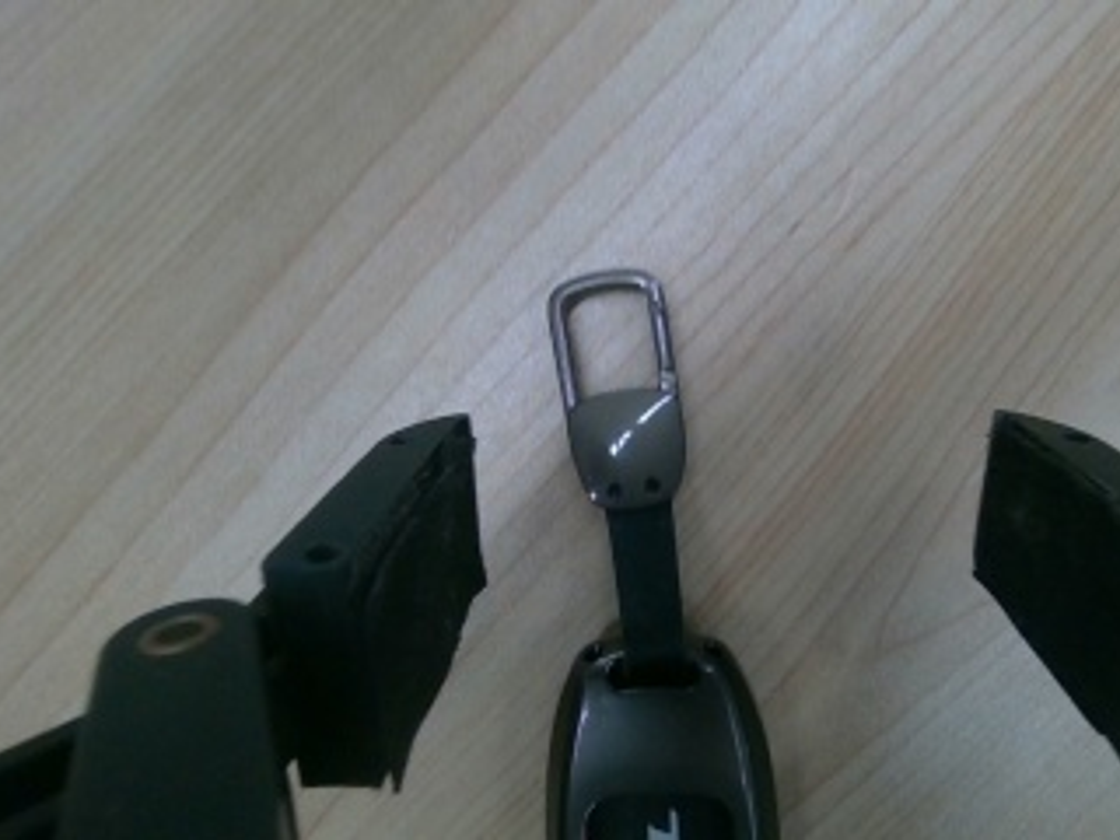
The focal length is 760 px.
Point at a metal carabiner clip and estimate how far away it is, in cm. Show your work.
Location: (628, 439)
Opposite edges: (601, 275), (639, 507)
Apparent size = √((639 − 601)² + (507 − 275)²) = 235 px
Real size ≈ 4.3 cm
Depth = focal length × real size / apparent size = 760 × 4.3 / 235 = 13.9 cm
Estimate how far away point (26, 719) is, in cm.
15.2
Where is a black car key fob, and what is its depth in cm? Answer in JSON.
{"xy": [659, 761], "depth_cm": 12.9}
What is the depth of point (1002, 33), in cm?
13.7
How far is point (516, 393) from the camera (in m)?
0.14
